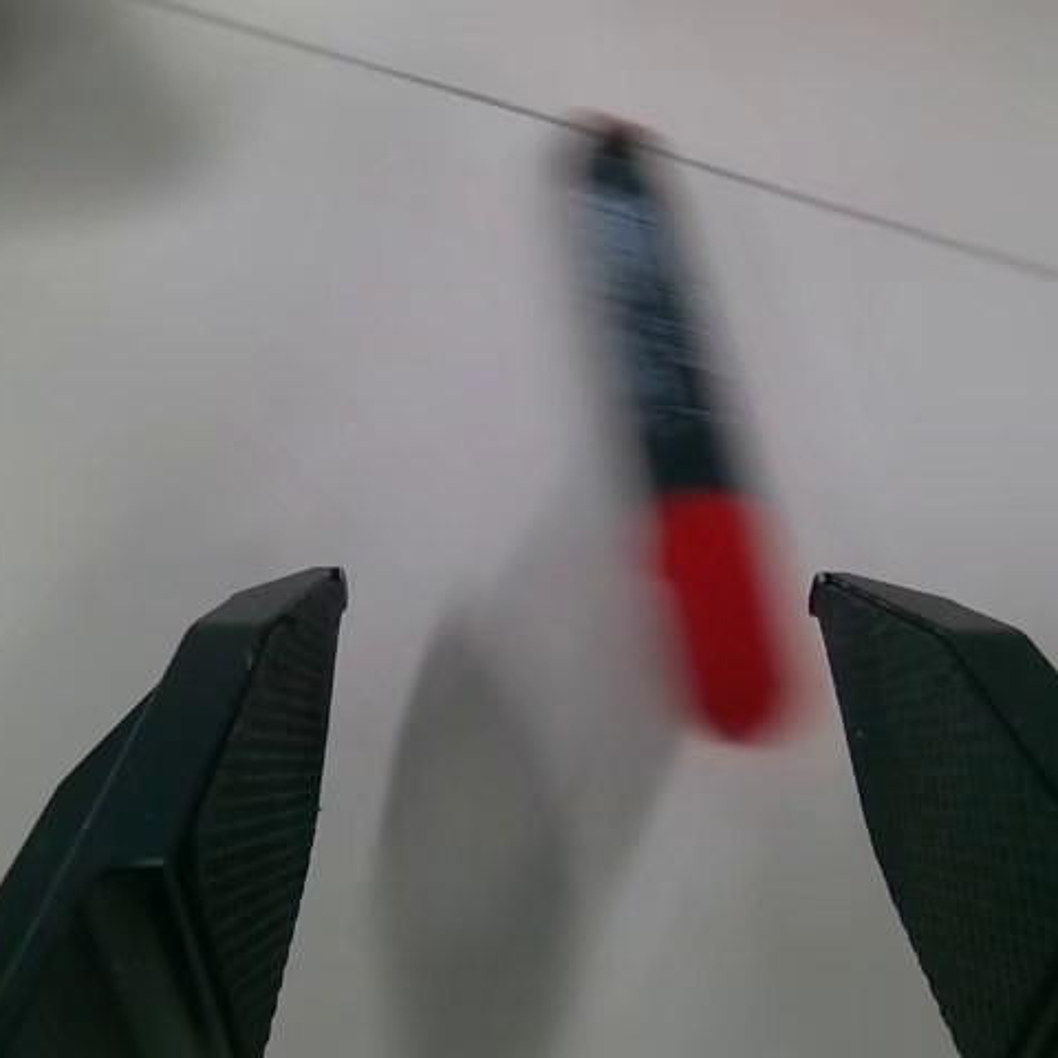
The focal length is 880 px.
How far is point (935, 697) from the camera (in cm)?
7.5
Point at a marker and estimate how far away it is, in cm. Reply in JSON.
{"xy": [675, 474], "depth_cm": 13.5}
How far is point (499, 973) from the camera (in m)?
0.101
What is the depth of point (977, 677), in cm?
7.1
